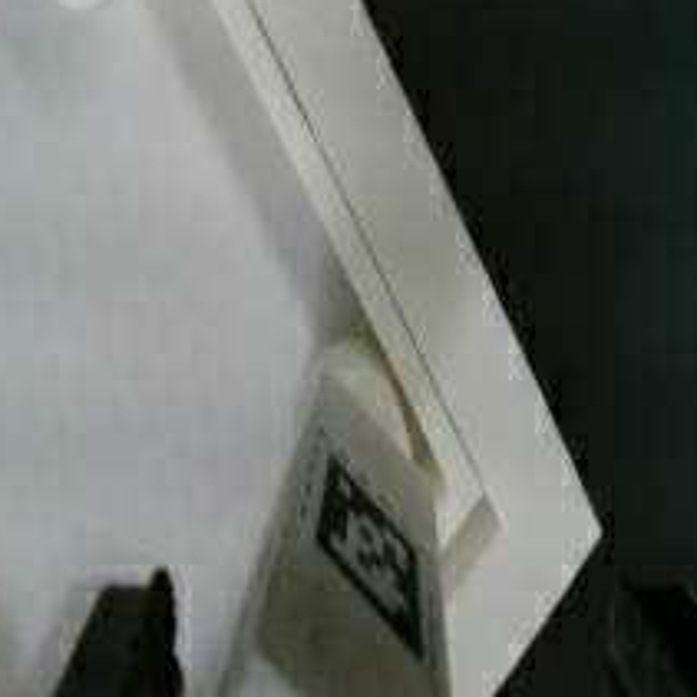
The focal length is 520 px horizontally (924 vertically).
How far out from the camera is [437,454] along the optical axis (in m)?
0.139

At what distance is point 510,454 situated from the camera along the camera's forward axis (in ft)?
0.461

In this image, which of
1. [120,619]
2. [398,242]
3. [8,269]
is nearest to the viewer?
[120,619]

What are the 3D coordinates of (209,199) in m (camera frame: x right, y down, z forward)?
(-0.042, -0.025, 0.157)

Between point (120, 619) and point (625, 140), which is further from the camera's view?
point (625, 140)

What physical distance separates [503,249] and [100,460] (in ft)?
0.428

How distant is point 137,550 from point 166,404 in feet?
0.093

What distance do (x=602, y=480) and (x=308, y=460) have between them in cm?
11.9

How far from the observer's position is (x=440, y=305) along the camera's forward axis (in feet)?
0.446

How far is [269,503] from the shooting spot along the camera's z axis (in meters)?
0.166

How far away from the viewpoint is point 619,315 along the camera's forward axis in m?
0.165

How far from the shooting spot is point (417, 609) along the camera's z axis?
0.090 m

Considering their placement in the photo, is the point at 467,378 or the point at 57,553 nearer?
the point at 467,378

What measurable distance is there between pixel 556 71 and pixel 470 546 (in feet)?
0.277

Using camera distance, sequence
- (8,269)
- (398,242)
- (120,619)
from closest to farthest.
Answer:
(120,619)
(398,242)
(8,269)

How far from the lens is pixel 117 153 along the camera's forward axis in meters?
0.155

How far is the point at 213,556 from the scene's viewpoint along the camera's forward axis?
167mm

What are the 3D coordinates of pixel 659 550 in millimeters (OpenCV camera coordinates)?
(104, 38, 173)

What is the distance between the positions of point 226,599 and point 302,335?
0.178 feet

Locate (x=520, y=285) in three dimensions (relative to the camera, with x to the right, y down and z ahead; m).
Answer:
(0.054, -0.011, 0.163)

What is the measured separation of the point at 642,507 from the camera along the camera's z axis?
0.563 ft

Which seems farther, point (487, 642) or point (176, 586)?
point (176, 586)

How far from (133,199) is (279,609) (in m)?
0.113
